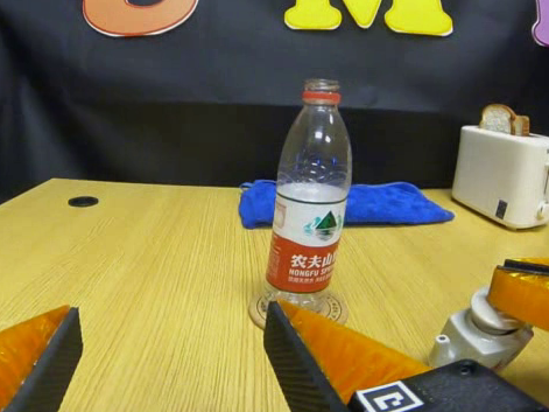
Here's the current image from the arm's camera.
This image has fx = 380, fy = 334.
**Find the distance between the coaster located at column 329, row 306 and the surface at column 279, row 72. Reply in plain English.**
Estimated: 49.6 cm.

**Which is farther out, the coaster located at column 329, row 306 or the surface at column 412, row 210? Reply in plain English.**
I'd go with the surface at column 412, row 210.

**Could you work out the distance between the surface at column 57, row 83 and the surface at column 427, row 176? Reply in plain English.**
Close to 79.3 cm.

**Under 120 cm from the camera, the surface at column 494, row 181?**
yes

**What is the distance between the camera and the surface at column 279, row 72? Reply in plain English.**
64.7 cm, roughly.

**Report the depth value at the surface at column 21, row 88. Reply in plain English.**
I'd say 64.1 cm.

